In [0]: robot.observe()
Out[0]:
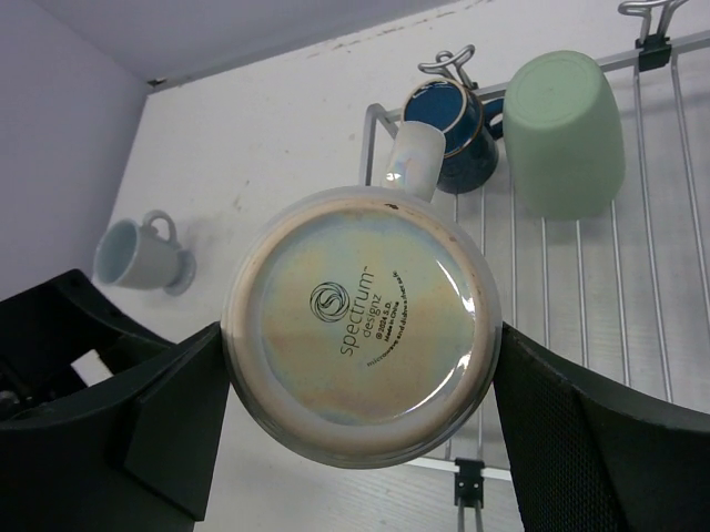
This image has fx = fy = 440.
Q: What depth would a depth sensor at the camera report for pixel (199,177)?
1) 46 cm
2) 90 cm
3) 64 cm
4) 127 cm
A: 3
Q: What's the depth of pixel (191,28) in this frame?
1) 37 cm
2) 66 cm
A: 2
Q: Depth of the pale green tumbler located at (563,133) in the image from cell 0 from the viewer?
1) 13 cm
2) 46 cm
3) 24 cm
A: 3
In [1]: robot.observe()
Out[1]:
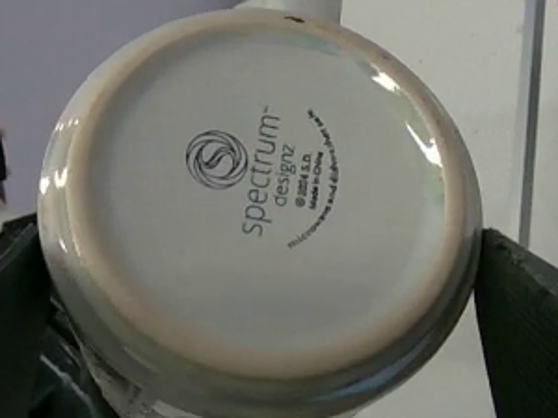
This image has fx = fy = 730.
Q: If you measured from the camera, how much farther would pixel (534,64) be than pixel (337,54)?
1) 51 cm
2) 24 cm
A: 2
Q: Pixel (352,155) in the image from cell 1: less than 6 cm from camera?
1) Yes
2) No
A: 2
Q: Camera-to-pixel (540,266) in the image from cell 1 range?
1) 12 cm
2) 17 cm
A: 1
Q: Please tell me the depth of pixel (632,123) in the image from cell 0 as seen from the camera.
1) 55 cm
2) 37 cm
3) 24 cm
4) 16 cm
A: 2
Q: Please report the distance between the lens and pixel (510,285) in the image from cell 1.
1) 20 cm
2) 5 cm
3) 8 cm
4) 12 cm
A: 4
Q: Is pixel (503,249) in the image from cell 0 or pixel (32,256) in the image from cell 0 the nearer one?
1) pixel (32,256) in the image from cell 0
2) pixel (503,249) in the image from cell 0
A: 2
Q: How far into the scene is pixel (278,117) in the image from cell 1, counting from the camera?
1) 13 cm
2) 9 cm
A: 1
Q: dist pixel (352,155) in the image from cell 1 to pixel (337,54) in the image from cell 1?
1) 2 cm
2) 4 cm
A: 1
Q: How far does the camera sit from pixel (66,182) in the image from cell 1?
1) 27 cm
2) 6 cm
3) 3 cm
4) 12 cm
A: 4
